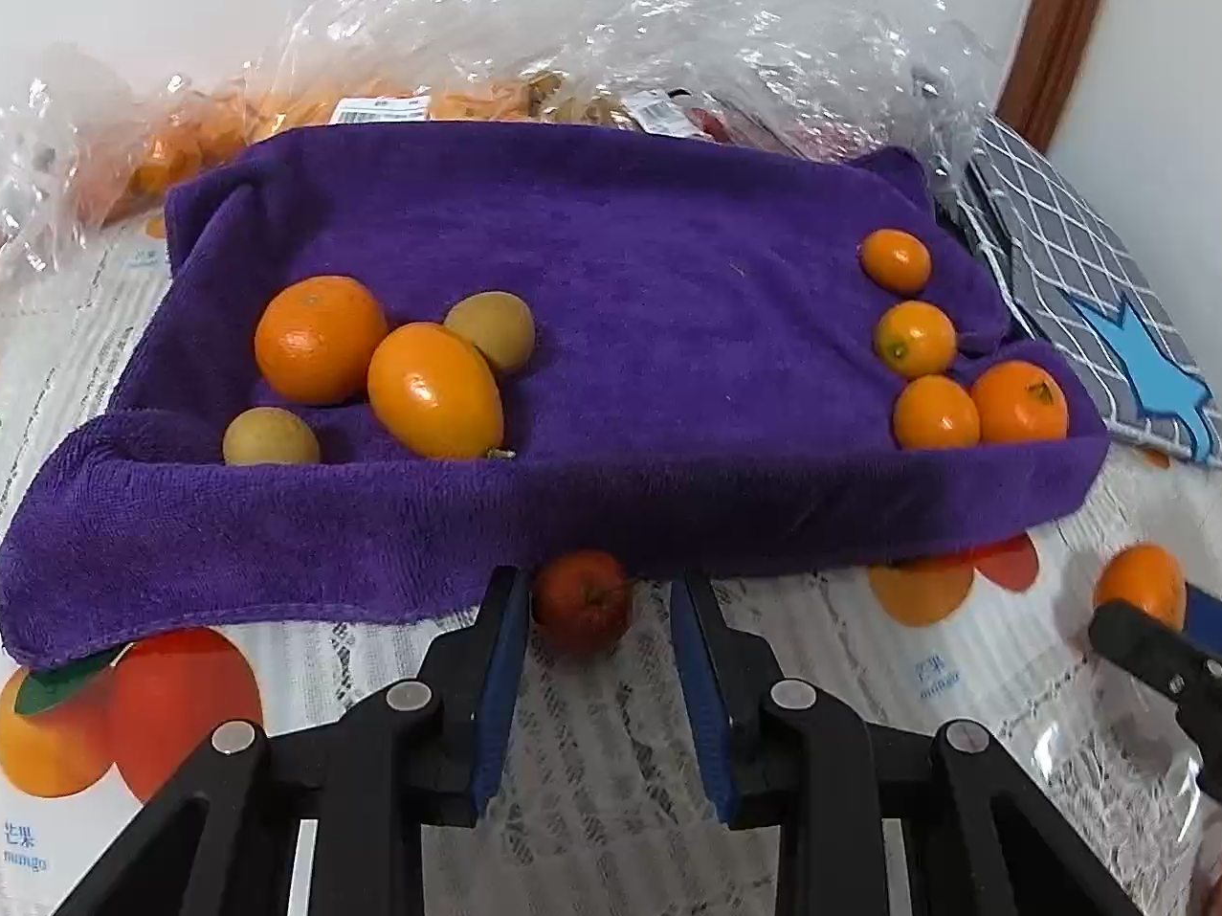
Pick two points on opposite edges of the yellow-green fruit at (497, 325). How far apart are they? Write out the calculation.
Physical span ≈ 2.5 cm
Edges: (466, 298), (530, 354)
Span in pixels = √((530 - 466)² + (354 - 298)²) = 85 px
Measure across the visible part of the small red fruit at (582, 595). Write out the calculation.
Physical span ≈ 2.3 cm
Edges: (582, 550), (582, 656)
Span in pixels = 656 - 550 = 106 px
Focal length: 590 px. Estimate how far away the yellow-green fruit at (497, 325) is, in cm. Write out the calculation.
Depth = focal length · physical span / span in pixels = 590 · 2.5 / 85 = 17.4 cm
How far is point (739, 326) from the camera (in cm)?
21.6
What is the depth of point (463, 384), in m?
0.14
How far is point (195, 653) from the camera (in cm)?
10.9
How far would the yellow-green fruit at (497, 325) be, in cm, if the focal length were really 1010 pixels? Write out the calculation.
Depth = focal length · physical span / span in pixels = 1010 · 2.5 / 85 = 29.7 cm
